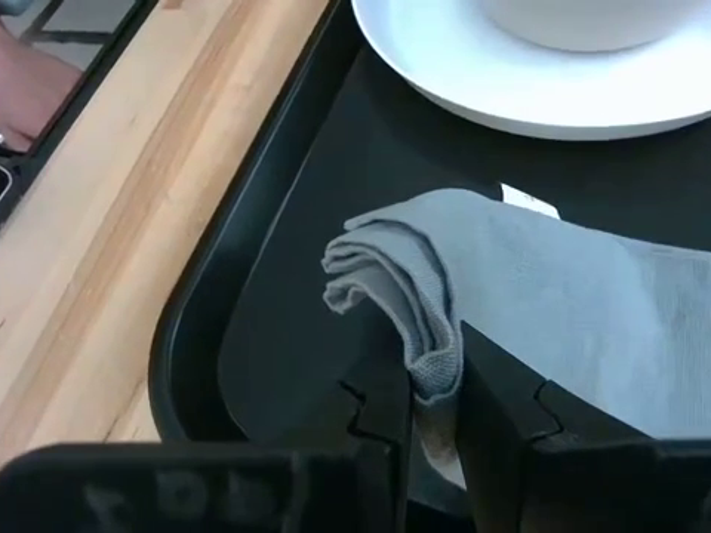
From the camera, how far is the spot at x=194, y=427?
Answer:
20 cm
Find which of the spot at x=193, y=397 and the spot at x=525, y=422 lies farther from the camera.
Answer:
the spot at x=193, y=397
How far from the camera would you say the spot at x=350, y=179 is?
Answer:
26 cm
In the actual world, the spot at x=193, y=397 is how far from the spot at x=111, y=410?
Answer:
5 cm
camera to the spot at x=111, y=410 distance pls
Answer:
23 cm
